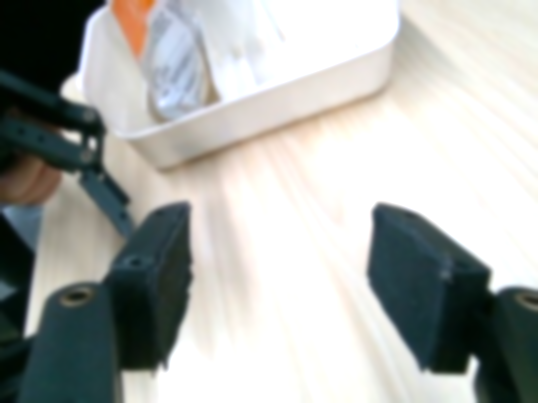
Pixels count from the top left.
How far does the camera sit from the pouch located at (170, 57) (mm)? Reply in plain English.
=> Looks like 273 millimeters.
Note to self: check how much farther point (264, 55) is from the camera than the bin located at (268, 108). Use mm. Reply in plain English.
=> By about 91 millimeters.
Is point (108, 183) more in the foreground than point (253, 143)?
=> yes
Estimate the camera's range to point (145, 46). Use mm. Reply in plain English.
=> The camera is 263 millimeters from point (145, 46).
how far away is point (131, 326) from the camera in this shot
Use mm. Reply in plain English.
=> I'd say 69 millimeters.
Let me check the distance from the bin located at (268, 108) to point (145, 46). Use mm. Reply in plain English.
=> They're about 101 millimeters apart.
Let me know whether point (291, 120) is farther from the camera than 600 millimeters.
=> no
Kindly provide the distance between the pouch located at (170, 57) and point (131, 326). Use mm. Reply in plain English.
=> Roughly 248 millimeters in a straight line.
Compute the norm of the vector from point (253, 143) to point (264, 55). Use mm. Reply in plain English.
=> It comes to 117 millimeters.
